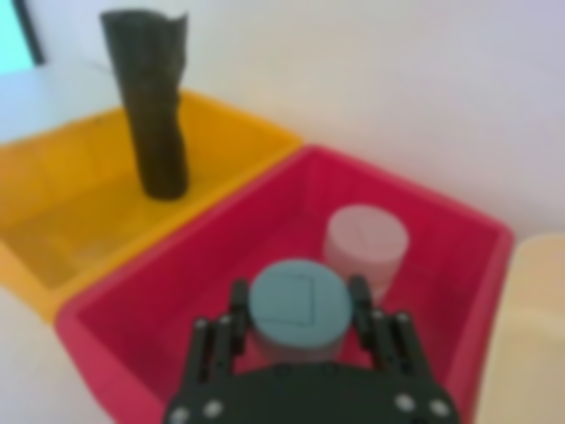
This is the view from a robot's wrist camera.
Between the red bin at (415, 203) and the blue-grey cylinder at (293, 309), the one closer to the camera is the blue-grey cylinder.
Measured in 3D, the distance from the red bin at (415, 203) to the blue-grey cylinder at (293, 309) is 16.7 cm.
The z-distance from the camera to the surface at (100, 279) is 18.8 cm.
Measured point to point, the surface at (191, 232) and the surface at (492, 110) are 26.0 cm apart.
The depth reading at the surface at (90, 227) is 30.9 cm.
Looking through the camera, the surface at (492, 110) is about 28.6 cm away.
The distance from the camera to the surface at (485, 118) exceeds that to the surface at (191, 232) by 6.8 cm.
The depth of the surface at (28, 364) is 21.9 cm.
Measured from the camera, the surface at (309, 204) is 34.6 cm away.
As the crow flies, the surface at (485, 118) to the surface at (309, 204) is 17.1 cm.
